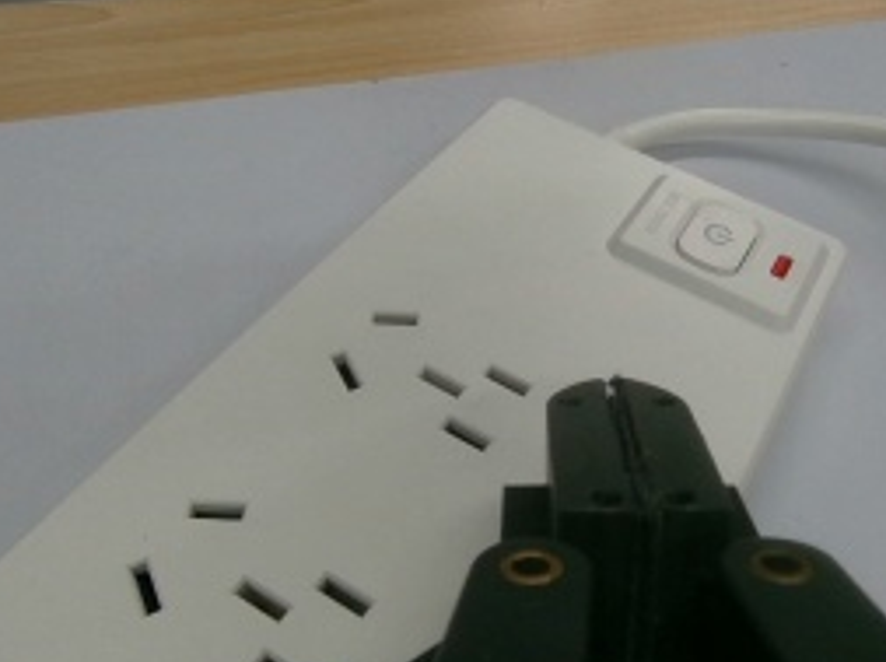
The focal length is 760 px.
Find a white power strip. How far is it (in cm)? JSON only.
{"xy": [267, 541], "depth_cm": 10.9}
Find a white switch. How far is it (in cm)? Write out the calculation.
Position in the image: (719, 236)
Endpoints: (692, 225), (749, 253)
Apparent span = √((749 − 692)² + (253 − 225)²) = 64 px
Actual span ≈ 1.2 cm
Depth = focal length × actual span ÷ apparent span = 760 × 1.2 ÷ 64 = 14.2 cm
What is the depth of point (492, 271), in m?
0.143
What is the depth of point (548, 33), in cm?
27.5
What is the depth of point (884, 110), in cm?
23.0
